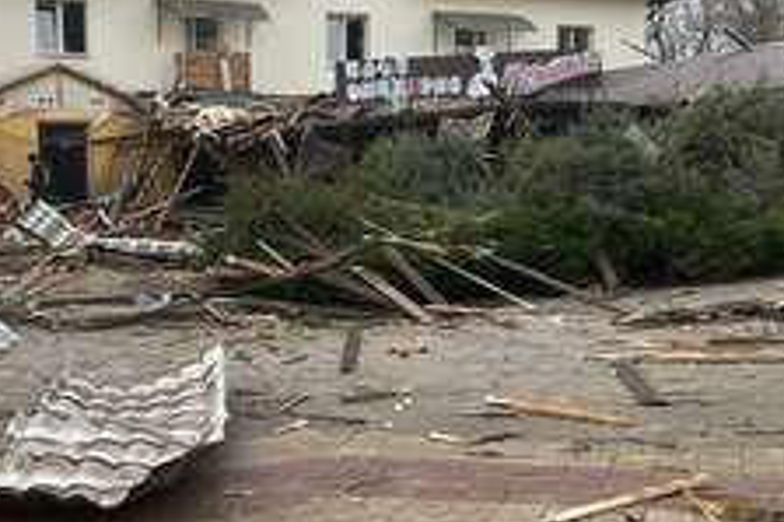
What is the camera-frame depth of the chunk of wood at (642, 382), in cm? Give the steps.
Opposite edges: (616, 359), (658, 406)
True size across the line of sight: about 40.0 cm
Apparent size = sqrt((658 - 616)^2 + (406 - 359)^2) = 63 px
Focal length: about 1470 px
Distance from the camera = focal length * true size / apparent size = 1470 * 40.0 / 63 = 933.3 cm
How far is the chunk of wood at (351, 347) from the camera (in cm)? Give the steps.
Opposite edges: (357, 326), (346, 375)
True size across the line of sight: about 39.1 cm
Apparent size = sqrt((357 - 346)^2 + (375 - 326)^2) = 50 px
Distance from the camera = focal length * true size / apparent size = 1470 * 39.1 / 50 = 1149.5 cm
